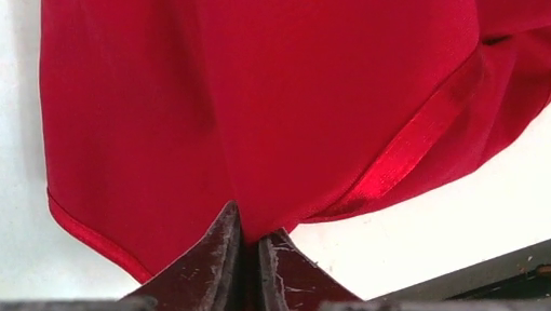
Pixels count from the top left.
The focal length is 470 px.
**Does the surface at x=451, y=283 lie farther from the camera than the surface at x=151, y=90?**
Yes

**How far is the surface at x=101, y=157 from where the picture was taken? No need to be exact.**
0.22 m

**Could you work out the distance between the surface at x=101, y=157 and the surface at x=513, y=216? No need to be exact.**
0.22 m

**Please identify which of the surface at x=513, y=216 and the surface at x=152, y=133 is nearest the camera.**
The surface at x=152, y=133

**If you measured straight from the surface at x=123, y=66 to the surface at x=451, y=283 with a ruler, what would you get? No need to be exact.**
0.21 m

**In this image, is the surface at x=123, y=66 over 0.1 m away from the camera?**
Yes

